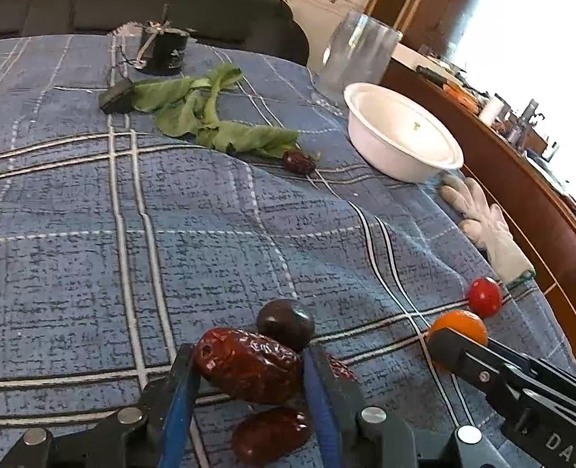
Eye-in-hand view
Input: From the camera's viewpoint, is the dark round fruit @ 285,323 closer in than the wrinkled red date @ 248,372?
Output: No.
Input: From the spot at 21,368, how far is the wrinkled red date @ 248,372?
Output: 9.0 cm.
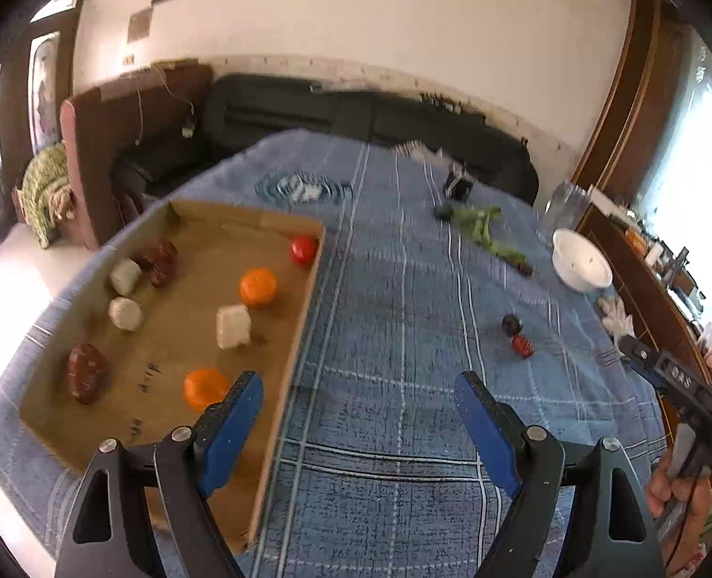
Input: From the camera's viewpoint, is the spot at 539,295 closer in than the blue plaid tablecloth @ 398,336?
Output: No.
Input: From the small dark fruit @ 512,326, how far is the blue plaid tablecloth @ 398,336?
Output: 14.2 cm.
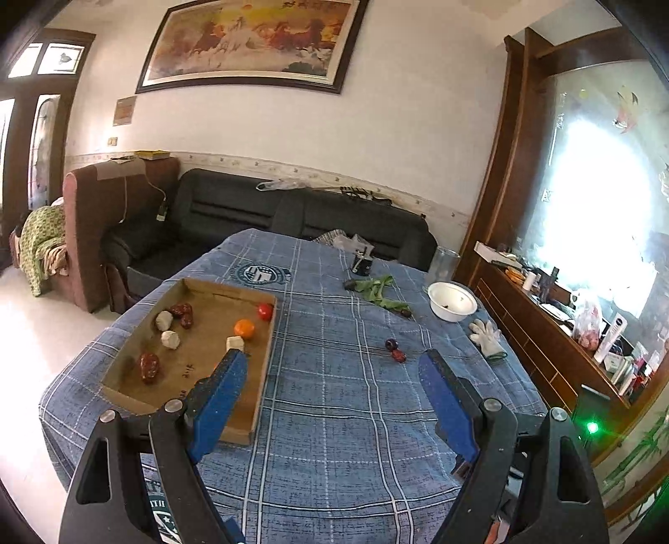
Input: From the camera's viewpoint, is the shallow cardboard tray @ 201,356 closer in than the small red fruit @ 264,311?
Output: Yes.
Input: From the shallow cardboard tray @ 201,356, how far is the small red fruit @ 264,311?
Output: 15.3 cm.
